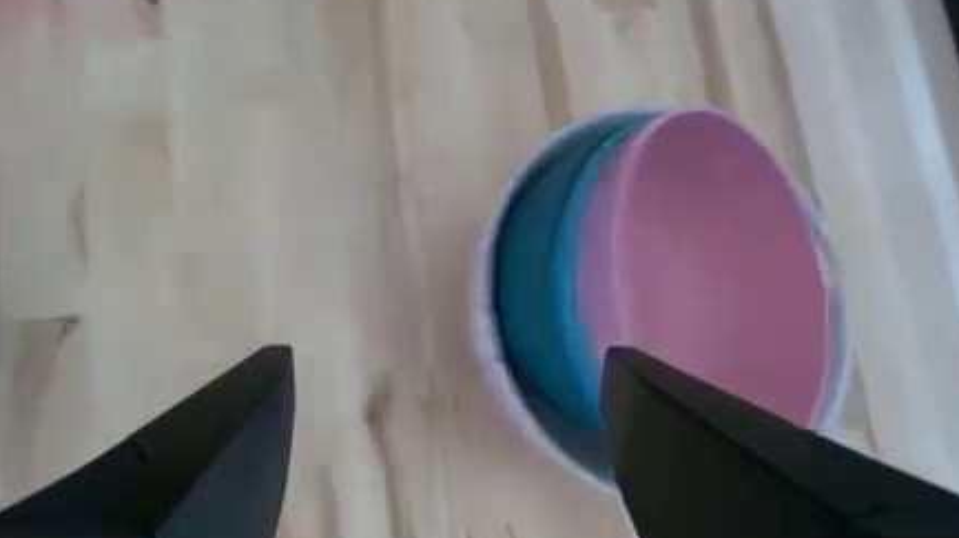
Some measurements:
How far laterally do the gripper fingers have to travel to be aligned with the pink bowl located at (703, 291)? (in mm) A rough figure will do. Leave out the unit. Count left as positive.
-141
Along the gripper's pointing direction, how far is the fingertip plane from the pink bowl located at (703, 291)? (in mm) A rough figure will do. Leave out the unit.
225
